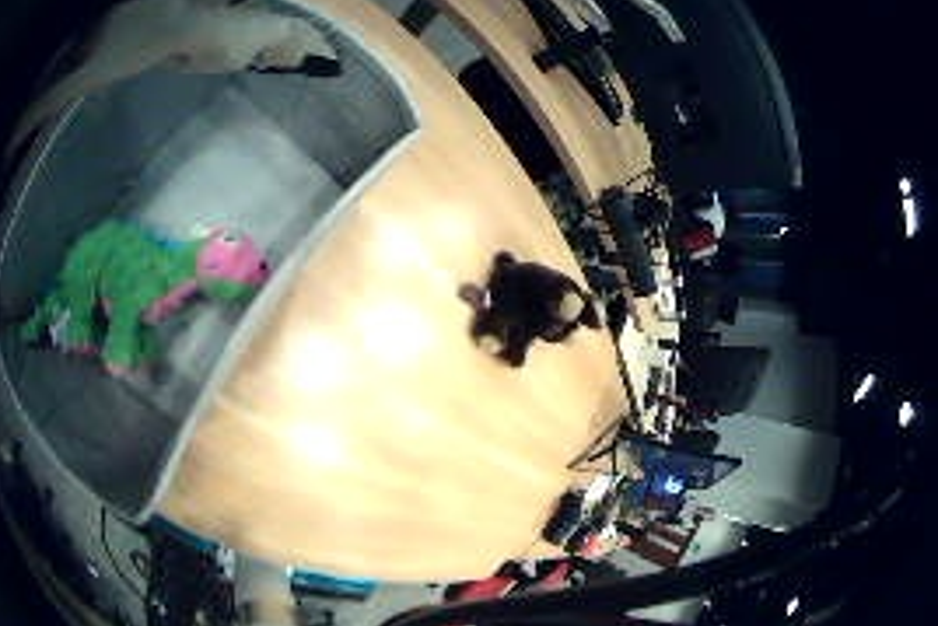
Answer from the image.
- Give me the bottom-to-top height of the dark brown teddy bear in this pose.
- ~13.0 centimetres
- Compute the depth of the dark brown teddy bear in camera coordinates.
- ~37.7 centimetres
